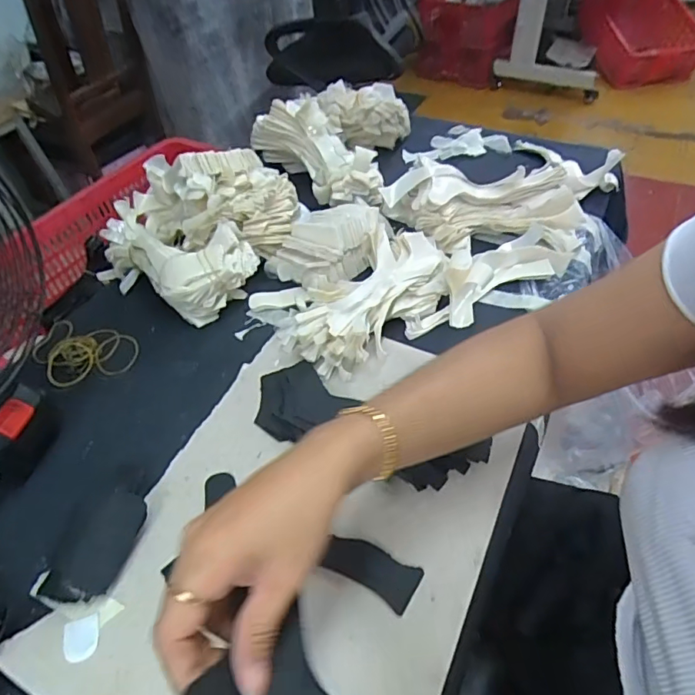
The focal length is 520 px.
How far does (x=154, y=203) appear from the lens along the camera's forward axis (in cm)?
63.4

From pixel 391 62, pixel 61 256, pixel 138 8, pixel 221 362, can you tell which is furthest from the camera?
pixel 391 62

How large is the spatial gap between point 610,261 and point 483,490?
0.410m

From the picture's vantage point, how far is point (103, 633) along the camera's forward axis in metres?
0.368

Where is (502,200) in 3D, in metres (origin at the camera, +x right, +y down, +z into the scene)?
(0.190, -0.180, 0.635)

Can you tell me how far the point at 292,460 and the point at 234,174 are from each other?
1.391ft

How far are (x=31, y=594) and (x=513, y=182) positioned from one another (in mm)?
633

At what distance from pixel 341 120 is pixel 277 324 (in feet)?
1.261

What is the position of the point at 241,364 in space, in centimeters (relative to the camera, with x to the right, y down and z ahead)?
(-10.8, 1.8, 52.7)

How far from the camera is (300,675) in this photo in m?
0.267

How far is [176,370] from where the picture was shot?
1.764ft

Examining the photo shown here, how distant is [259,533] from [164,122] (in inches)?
70.24

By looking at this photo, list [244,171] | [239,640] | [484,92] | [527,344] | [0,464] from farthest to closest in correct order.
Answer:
[484,92], [244,171], [0,464], [527,344], [239,640]

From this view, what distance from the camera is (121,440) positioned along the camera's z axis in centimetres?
47.1

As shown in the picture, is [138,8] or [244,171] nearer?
[244,171]

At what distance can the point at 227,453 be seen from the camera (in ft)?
1.506

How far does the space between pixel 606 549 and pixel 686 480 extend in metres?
0.247

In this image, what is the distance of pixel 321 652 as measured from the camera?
0.354 m

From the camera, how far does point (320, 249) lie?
0.565 metres

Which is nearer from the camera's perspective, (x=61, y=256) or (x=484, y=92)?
(x=61, y=256)

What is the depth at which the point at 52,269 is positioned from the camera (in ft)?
3.113

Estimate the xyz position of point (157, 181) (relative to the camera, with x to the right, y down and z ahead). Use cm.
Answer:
(-23.0, -20.1, 62.9)

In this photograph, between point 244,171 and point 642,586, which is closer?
point 642,586
